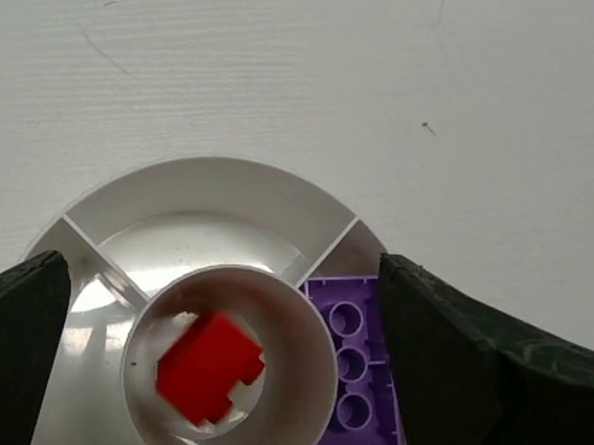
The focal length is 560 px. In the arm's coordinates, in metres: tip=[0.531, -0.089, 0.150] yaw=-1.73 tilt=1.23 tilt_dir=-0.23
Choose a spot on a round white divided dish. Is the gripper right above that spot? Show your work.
Round white divided dish: at (274, 424)
Where the gripper would land: (211, 279)
Error right in the image ≈ 0.024 m
Error up in the image ≈ -0.042 m
Image right, in the arm's axes = (cos(yaw), sin(yaw)) = (cos(-1.73), sin(-1.73)) = (-0.159, -0.987)
Image up, in the arm's axes = (-sin(yaw), cos(yaw)) = (0.987, -0.159)
Move = error right × image right + error up × image up = 0.024 × (-0.159, -0.987) + (-0.042) × (0.987, -0.159) = (-0.045, -0.017) m
New position = tip + move = (0.531, -0.089) + (-0.045, -0.017) = (0.486, -0.106) m
Length of the move = √((-0.045)² + (-0.017)²) = 0.048 m
Lined up (within 0.02 m)? 0.048 ≥ 0.02, so no
